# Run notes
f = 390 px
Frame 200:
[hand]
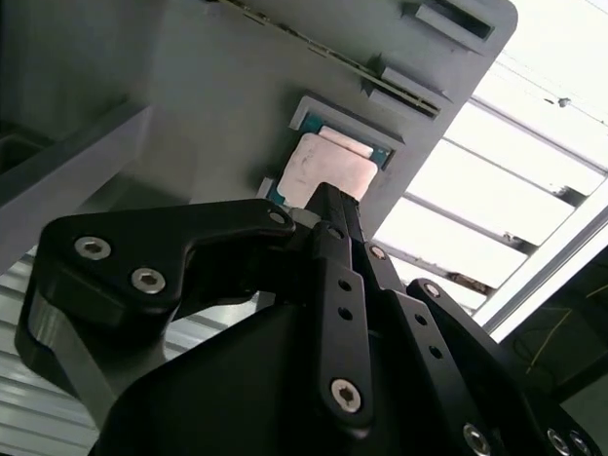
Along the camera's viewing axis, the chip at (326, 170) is 7.8 inches out.
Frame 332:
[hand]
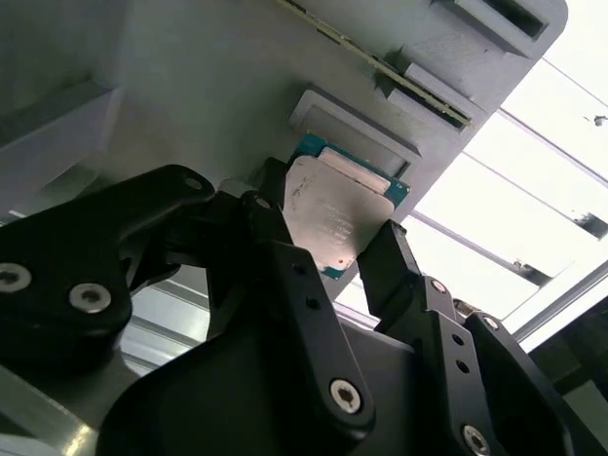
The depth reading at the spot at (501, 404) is 3.8 inches.
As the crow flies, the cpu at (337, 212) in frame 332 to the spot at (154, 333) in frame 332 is 6.9 inches.
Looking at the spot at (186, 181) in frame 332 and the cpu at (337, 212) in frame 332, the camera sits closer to the spot at (186, 181) in frame 332.
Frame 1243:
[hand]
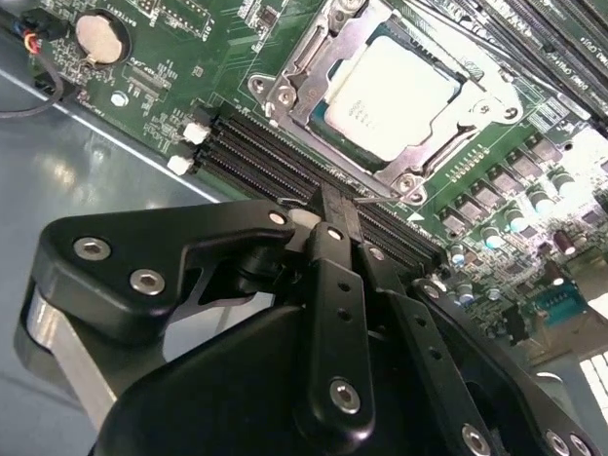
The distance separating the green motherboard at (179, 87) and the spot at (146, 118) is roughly 1.0 inches.
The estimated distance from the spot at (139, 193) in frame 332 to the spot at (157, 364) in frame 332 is 8.7 inches.
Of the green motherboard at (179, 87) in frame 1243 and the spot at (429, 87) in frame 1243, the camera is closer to the spot at (429, 87) in frame 1243.
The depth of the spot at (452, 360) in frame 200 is 3.4 inches.
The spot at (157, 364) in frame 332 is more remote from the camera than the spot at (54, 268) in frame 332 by 8.3 inches.
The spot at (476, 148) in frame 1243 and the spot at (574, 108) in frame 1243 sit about 1.6 inches from each other.
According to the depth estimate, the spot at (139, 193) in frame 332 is 3.7 inches from the camera.
